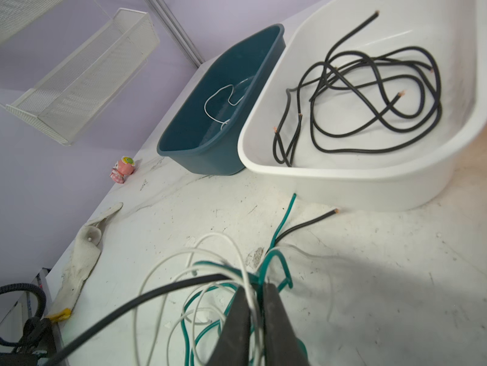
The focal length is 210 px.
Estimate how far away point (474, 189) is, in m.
0.133
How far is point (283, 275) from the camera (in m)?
0.169
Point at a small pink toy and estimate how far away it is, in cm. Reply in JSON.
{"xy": [123, 169], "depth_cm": 48.2}
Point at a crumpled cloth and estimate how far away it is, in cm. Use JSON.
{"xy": [82, 253], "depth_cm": 35.1}
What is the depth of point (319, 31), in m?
0.268
